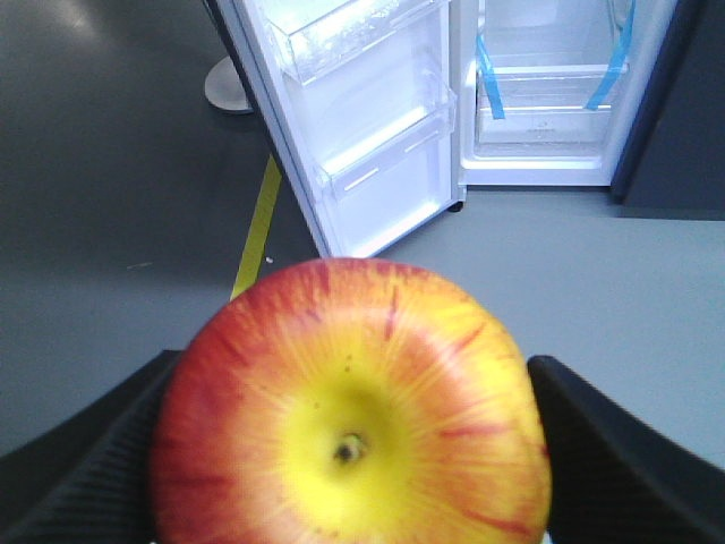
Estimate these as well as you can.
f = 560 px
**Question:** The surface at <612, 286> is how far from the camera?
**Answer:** 124 centimetres.

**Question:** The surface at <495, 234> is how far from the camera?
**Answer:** 136 centimetres.

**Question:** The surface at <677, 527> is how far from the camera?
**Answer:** 7 centimetres.

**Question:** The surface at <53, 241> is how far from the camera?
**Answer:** 158 centimetres.

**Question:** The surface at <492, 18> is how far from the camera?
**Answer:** 142 centimetres.

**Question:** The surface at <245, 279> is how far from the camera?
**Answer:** 141 centimetres.

